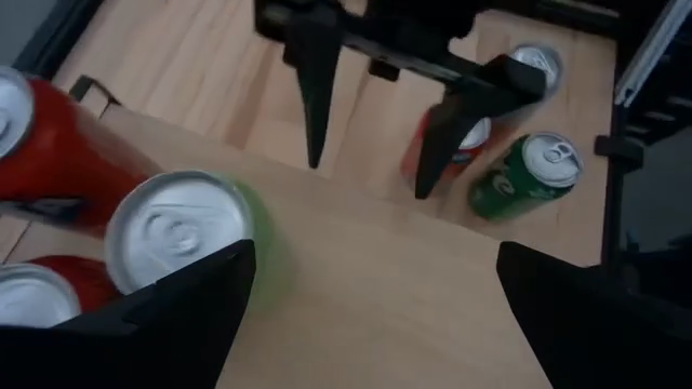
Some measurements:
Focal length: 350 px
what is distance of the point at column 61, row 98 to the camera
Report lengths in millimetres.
160 mm.

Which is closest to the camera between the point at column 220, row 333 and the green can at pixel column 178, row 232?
The point at column 220, row 333.

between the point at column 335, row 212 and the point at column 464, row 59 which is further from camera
The point at column 335, row 212.

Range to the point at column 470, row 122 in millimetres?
215 mm.

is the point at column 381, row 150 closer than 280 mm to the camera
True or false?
False.

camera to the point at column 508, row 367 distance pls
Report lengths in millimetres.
233 mm.

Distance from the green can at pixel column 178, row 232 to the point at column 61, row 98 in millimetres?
91 mm.

